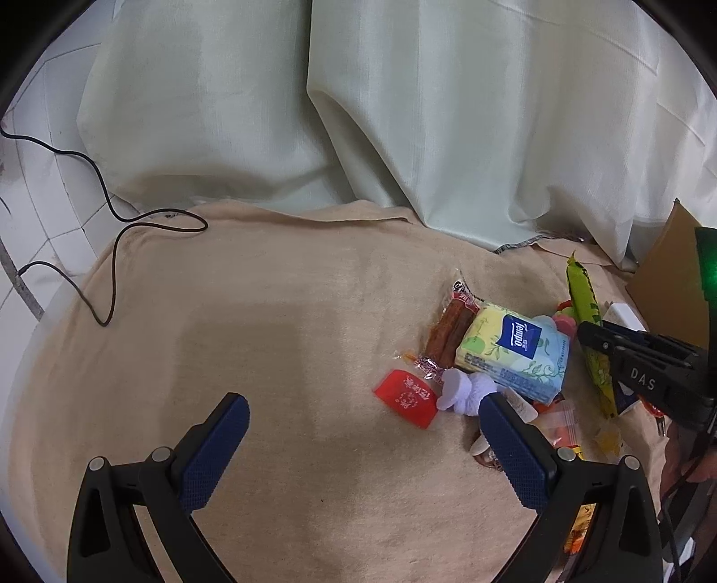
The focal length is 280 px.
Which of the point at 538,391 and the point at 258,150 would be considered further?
the point at 258,150

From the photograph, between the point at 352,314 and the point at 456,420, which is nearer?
the point at 456,420

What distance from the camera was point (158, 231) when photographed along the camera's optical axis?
27.6 cm

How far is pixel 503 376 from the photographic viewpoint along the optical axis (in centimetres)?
15.4

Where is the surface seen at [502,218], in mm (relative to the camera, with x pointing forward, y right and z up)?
(318, 185, 128)

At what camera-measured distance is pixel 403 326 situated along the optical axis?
208 mm

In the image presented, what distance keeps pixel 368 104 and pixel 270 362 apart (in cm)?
22.6

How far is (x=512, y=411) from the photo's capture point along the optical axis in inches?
3.46

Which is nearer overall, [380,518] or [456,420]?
[380,518]

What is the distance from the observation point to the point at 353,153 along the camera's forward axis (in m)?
0.24

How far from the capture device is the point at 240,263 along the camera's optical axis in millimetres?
248

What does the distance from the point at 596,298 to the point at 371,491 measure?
0.32 metres

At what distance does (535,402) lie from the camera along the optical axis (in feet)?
0.49

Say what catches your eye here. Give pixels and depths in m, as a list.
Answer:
- tabletop [277, 314]: 0.210 m
- small red packet [406, 397]: 0.170 m

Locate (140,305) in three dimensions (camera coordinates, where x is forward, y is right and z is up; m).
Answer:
(0.208, -0.222, 0.009)

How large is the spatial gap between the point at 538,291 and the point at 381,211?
0.19m

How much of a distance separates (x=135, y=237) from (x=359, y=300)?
0.32 meters

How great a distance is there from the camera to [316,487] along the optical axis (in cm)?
13.2
